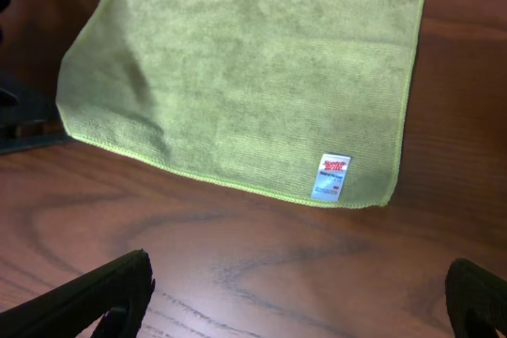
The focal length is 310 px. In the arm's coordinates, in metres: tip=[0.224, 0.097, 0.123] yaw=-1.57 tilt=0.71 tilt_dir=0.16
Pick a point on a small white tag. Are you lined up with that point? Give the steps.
Small white tag: pixel (334, 162)
Spot straight below the gripper: (322, 264)
Offset right in the picture ≈ 0.011 m
Offset up in the picture ≈ 0.075 m
Picture right, in the arm's axes = (cos(yaw), sin(yaw)) = (cos(-1.57), sin(-1.57)) = (0.001, -1.000)
Picture up, in the arm's axes = (-sin(yaw), cos(yaw)) = (1.000, 0.001)
Move = offset right * picture right + offset up * picture up = 0.011 * (0.001, -1.000) + 0.075 * (1.000, 0.001) = (0.075, -0.011) m
New position = tip + move = (0.224, 0.097) + (0.075, -0.011) = (0.299, 0.086) m
Length of the move = sqrt(0.075^2 + (-0.011)^2) = 0.076 m
Lined up (within 0.02 m)? 0.076 >= 0.02, so no
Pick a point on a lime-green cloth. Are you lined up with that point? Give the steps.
Lime-green cloth: pixel (222, 88)
Spot straight below the gripper: (322, 264)
Offset right in the picture ≈ -0.084 m
Offset up in the picture ≈ 0.144 m
Picture right, in the arm's axes = (cos(yaw), sin(yaw)) = (cos(-1.57), sin(-1.57)) = (0.001, -1.000)
Picture up, in the arm's axes = (-sin(yaw), cos(yaw)) = (1.000, 0.001)
Move = offset right * picture right + offset up * picture up = -0.084 * (0.001, -1.000) + 0.144 * (1.000, 0.001) = (0.144, 0.084) m
New position = tip + move = (0.224, 0.097) + (0.144, 0.084) = (0.368, 0.181) m
Length of the move = sqrt(0.144^2 + 0.084^2) = 0.167 m
Lined up (within 0.02 m)? 0.167 >= 0.02, so no
